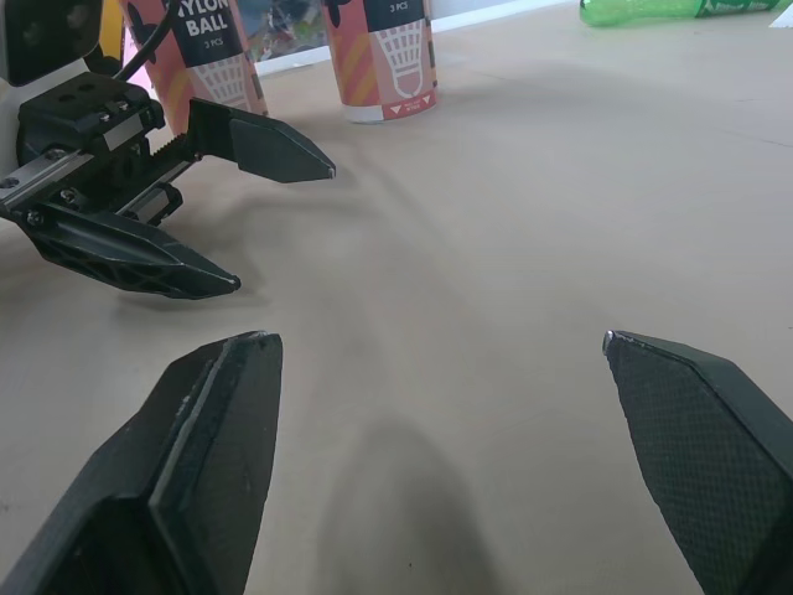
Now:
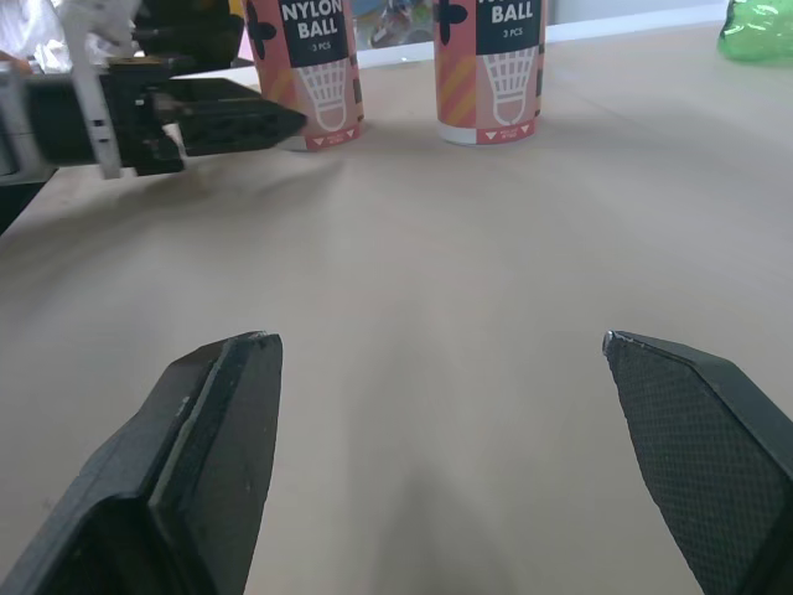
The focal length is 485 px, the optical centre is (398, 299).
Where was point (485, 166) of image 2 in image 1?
[396, 136]
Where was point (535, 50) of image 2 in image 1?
[422, 22]
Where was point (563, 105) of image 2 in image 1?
[457, 80]
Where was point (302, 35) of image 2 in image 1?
[192, 32]
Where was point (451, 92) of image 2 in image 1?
[351, 73]
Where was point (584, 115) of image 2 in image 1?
[478, 84]
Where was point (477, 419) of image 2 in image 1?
[439, 332]
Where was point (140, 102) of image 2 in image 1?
moved
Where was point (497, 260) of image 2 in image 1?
[426, 206]
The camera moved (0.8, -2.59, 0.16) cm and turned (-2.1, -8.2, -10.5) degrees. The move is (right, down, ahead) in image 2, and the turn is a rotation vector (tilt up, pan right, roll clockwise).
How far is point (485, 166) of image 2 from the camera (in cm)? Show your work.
In image 1: (396, 136)
Lens distortion: small
Without the rotation = (396, 136) rotated by (2.1, 8.2, 10.5) degrees = (498, 122)
Disparity in y = 122 − 166 = -44 px
Pixels from centre = 122 − 299 = -177 px
Depth = (focal length × move down − pixels from centre × move ahead) ÷ disparity = (485 × (-2.59) − (-177) × 0.16) ÷ (-44) = (-1256.15 − (-28.32)) ÷ (-44) = -1227.83 ÷ (-44) = 27.9 cm
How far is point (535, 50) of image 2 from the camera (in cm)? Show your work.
In image 1: (422, 22)
Lens distortion: small
Without the rotation = (422, 22) rotated by (2.1, 8.2, 10.5) degrees = (548, 7)
Disparity in y = 7 − 50 = -43 px
Pixels from centre = 7 − 299 = -292 px
Depth = (focal length × move down − pixels from centre × move ahead) ÷ disparity = (485 × (-2.59) − (-292) × 0.16) ÷ (-43) = (-1256.15 − (-46.72)) ÷ (-43) = -1209.43 ÷ (-43) = 28.1 cm
